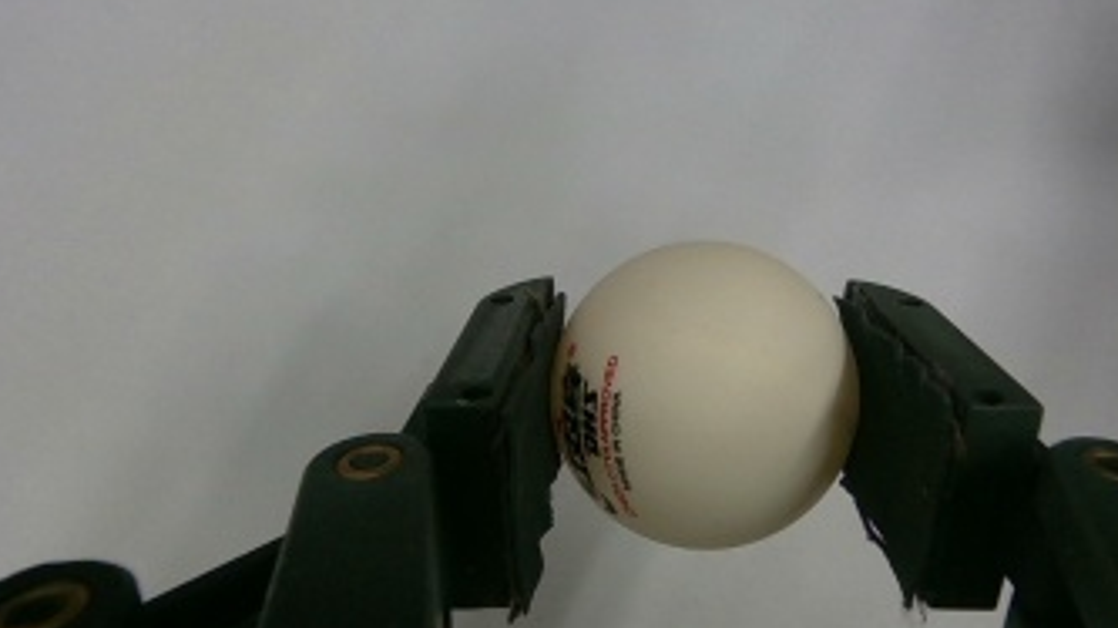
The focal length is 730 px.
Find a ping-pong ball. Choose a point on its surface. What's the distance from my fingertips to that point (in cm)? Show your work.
Where the fingertips would meet: pixel (693, 364), depth ≈ 11.4 cm
Ping-pong ball: pixel (703, 371), depth ≈ 7.2 cm
Ahead = object depth − fingertip depth = 7.2 − 11.4 = -4.2 cm
Right of the fingertips ≈ -0.2 cm
Down from the fingertips ≈ -0.2 cm
Distance = √(ahead² + right² + down²) = √((-4.2)² + (-0.2)² + (-0.2)²) = 4.2 cm
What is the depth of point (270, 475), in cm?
17.1
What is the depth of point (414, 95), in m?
0.20
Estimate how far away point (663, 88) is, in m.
0.20
